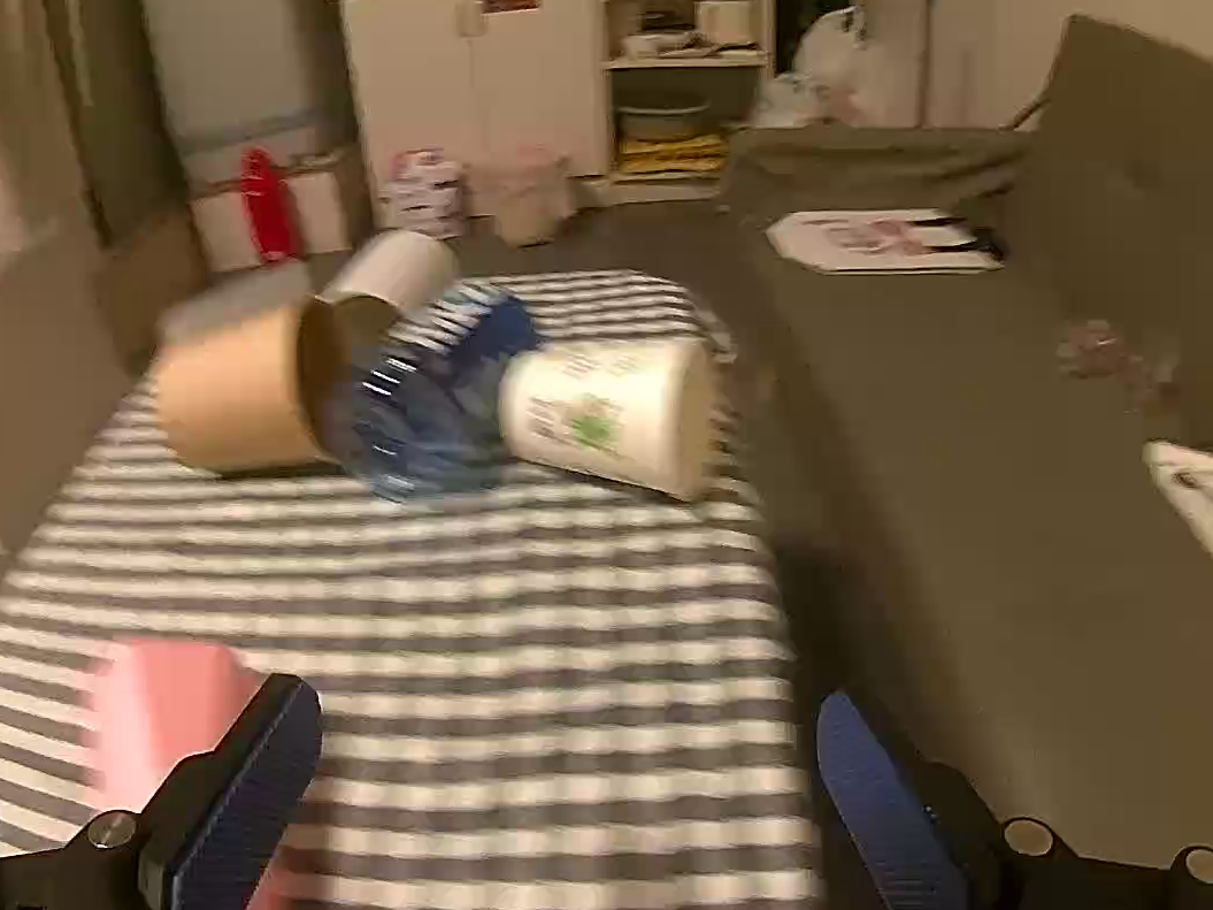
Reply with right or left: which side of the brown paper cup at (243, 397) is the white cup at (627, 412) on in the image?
Right
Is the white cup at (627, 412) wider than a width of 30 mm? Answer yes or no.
Yes
